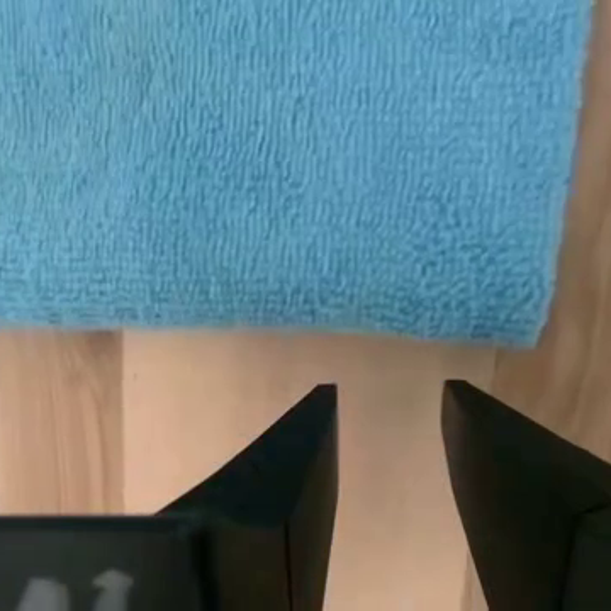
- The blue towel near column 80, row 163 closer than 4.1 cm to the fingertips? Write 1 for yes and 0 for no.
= 0
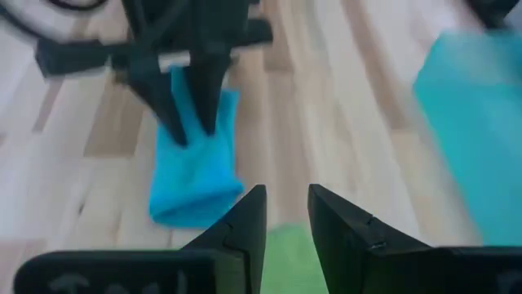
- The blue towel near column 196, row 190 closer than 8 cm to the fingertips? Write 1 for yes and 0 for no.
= 0
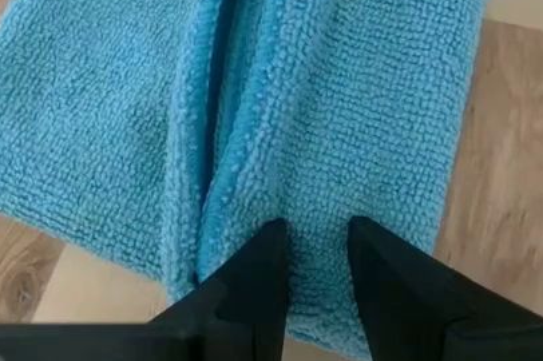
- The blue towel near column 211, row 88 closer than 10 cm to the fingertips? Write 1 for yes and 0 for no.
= 1
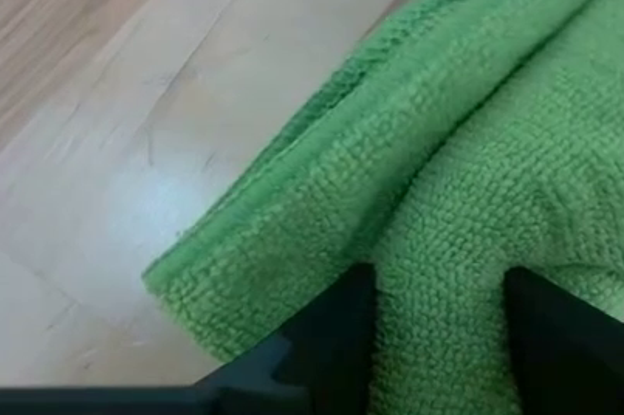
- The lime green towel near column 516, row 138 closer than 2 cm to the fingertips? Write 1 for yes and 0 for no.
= 0
